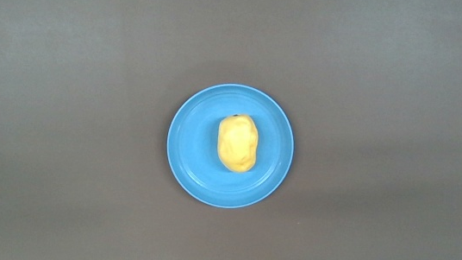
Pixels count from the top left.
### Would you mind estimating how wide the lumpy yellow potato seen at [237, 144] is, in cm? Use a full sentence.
The breadth of the lumpy yellow potato seen at [237, 144] is about 6.0 cm.

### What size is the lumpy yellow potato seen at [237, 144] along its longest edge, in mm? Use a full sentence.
Lengthwise, the lumpy yellow potato seen at [237, 144] comes in at around 87 mm.

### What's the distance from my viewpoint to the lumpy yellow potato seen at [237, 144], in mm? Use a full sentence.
Along the camera's viewing axis, the lumpy yellow potato seen at [237, 144] is 487 mm out.

